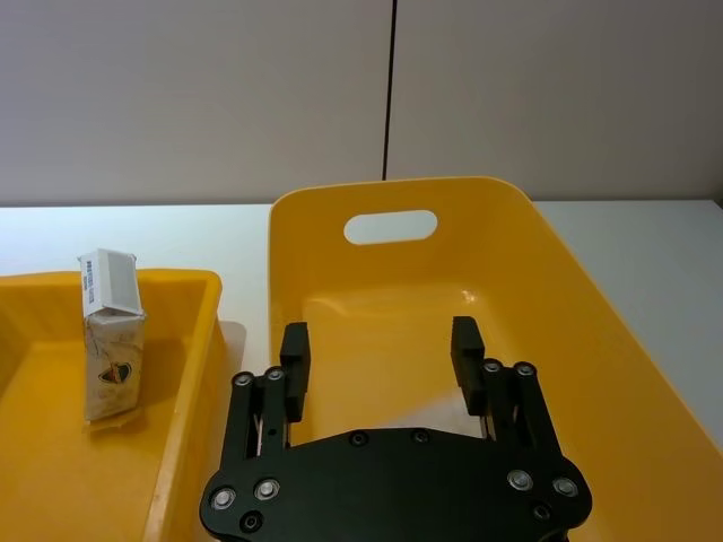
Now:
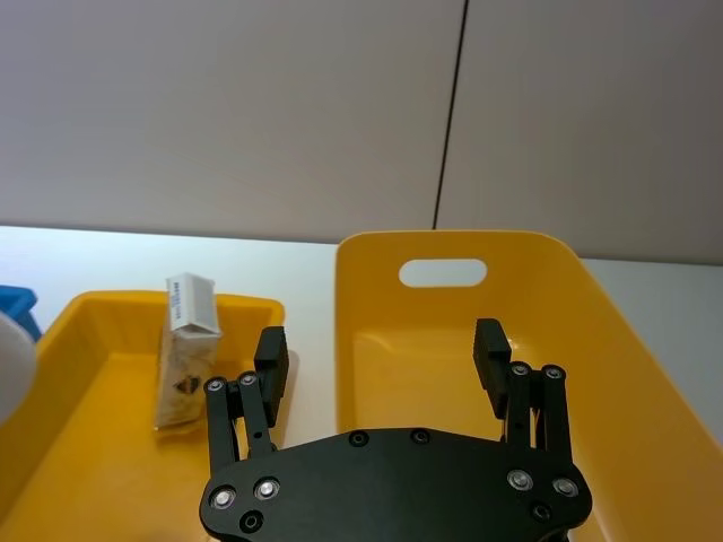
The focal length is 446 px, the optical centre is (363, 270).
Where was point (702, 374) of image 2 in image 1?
[653, 310]
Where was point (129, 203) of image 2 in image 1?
[41, 173]
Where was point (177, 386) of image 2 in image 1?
[103, 376]
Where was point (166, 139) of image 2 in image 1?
[71, 96]
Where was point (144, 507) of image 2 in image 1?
[79, 509]
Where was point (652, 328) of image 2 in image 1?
[606, 268]
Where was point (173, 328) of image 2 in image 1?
[86, 313]
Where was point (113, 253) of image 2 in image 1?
[28, 231]
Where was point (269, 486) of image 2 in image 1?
on the gripper
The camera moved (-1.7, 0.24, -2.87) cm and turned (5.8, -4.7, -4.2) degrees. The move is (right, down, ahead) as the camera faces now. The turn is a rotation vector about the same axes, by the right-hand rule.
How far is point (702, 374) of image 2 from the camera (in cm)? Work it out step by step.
Same point in image 1: (653, 310)
Lens distortion: small
Corrected for the turn = (653, 310) rotated by (-5.8, 4.7, 4.2) degrees = (708, 384)
Parallax in y = 384 - 374 = 10 px
Pixels from centre = 384 - 270 = 114 px
Depth = (focal length · move down - pixels from centre · move ahead) / parallax = (446 · 0.24 - 114 · (-2.87)) / 10 = (107.04 - (-327.18)) / 10 = 434.22 / 10 = 43.4 cm
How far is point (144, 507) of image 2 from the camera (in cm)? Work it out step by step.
Same point in image 1: (79, 509)
Lens distortion: small
Corrected for the turn = (79, 509) rotated by (-5.8, 4.7, 4.2) degrees = (95, 536)
Parallax in x = 95 - 144 = -49 px
Pixels from centre = 95 - 363 = -268 px
Depth = (focal length · move right - pixels from centre · move ahead) / parallax = (446 · (-1.7) - (-268) · (-2.87)) / (-49) = (-758.2 - 769.16) / (-49) = -1527.36 / (-49) = 31.2 cm
